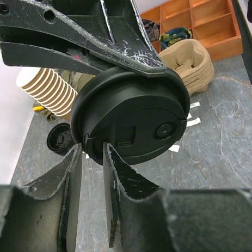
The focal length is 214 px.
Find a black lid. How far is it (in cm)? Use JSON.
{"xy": [132, 121], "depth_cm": 13.7}
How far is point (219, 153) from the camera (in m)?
0.394
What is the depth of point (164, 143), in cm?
16.1
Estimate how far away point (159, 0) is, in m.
0.666
